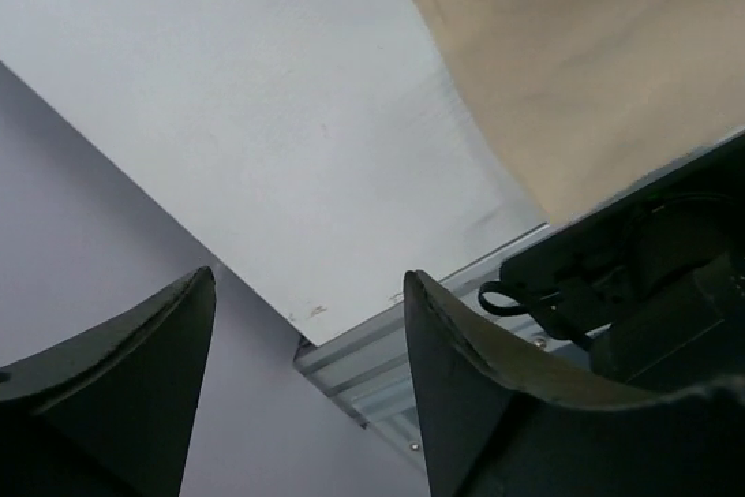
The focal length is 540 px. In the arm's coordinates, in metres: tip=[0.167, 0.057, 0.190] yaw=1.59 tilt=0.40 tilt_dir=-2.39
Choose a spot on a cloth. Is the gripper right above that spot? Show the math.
Cloth: pixel (596, 14)
Where the gripper would land: (413, 76)
Error right in the image: about 0.083 m
Error up in the image: about 0.038 m
Image right, in the arm's axes = (cos(yaw), sin(yaw)) = (cos(1.59), sin(1.59)) = (-0.019, 1.000)
Image up, in the arm's axes = (-sin(yaw), cos(yaw)) = (-1.000, -0.019)
Move = error right * image right + error up * image up = 0.083 * (-0.019, 1.000) + 0.038 * (-1.000, -0.019) = (-0.040, 0.082) m
Goal = tip + move = (0.167, 0.057) + (-0.040, 0.082) = (0.127, 0.139) m
Length of the move = sqrt((-0.040)^2 + 0.082^2) = 0.091 m
Lined up (within 0.02 m)? 0.091 >= 0.02, so no
